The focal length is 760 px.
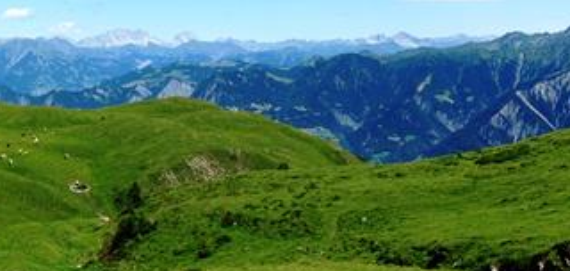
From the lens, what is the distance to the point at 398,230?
61.7m

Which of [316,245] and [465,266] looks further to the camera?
[316,245]

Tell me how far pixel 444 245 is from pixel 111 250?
35863 millimetres

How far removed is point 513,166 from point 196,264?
1386 inches

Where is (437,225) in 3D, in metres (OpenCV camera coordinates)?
(11.96, 7.04, 60.16)

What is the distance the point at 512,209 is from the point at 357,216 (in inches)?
551

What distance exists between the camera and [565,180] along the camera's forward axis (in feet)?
220

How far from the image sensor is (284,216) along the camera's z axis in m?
70.8

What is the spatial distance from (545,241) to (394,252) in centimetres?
1168

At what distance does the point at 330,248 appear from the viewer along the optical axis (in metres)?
60.5

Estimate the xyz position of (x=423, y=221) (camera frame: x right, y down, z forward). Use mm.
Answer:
(11332, 7065, 62854)

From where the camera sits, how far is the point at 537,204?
200ft

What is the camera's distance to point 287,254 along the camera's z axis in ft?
201

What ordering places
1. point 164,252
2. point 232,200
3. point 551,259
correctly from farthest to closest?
1. point 232,200
2. point 164,252
3. point 551,259

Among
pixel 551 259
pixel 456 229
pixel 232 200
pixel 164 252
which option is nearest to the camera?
pixel 551 259

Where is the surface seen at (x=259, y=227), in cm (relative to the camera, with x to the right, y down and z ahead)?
(-231, 822, 6905)

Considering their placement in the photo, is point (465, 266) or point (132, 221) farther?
point (132, 221)

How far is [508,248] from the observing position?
48.2 m

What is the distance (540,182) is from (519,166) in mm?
9369

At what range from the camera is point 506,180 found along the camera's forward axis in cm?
7188

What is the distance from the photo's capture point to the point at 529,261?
44.9 metres

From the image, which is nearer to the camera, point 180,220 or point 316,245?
point 316,245

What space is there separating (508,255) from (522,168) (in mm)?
31317
